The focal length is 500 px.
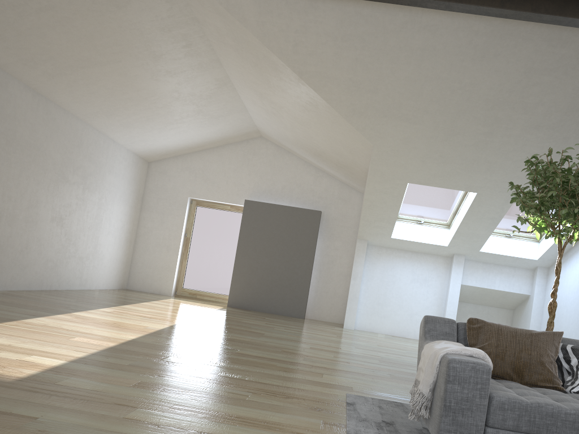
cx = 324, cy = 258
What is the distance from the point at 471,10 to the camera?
15.2 ft

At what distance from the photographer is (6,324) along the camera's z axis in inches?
172

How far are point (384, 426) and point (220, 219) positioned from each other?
859 centimetres

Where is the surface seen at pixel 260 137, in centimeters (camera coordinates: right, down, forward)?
(-136, -260, 1078)

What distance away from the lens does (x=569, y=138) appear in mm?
6196

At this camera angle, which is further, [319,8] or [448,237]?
[448,237]

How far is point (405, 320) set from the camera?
9.60m

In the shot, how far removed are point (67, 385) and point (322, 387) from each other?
1773mm

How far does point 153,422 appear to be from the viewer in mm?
2392

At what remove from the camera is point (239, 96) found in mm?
8523

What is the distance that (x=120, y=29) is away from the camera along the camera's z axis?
19.4 ft

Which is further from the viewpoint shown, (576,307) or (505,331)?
(576,307)

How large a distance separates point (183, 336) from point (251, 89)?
13.7 feet

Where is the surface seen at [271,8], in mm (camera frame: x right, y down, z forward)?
(-542, -2585, 5177)

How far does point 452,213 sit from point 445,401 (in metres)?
7.00

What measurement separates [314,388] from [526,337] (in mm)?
1588

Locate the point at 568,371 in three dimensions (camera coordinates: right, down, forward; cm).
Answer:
(140, 65, 289)

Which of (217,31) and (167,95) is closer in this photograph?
(217,31)

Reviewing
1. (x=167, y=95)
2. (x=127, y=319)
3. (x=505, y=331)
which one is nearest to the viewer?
(x=505, y=331)

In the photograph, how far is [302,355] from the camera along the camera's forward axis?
5.28 m

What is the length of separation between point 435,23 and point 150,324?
4496 millimetres

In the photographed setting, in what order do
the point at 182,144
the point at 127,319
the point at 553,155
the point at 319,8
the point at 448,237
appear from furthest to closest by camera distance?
the point at 182,144
the point at 448,237
the point at 553,155
the point at 127,319
the point at 319,8

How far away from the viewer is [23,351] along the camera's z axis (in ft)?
11.3
